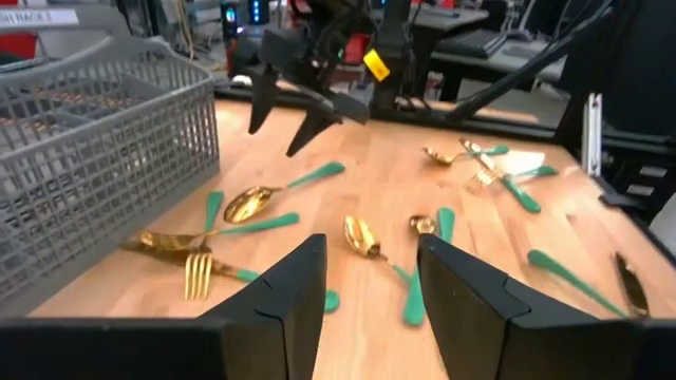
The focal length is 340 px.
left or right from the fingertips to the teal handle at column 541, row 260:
right
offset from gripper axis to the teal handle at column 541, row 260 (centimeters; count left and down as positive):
(-20.2, +13.4)
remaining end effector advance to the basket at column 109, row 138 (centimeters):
21.6
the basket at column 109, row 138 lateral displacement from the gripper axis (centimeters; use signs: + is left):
+22.6
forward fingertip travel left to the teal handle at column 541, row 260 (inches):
8.7
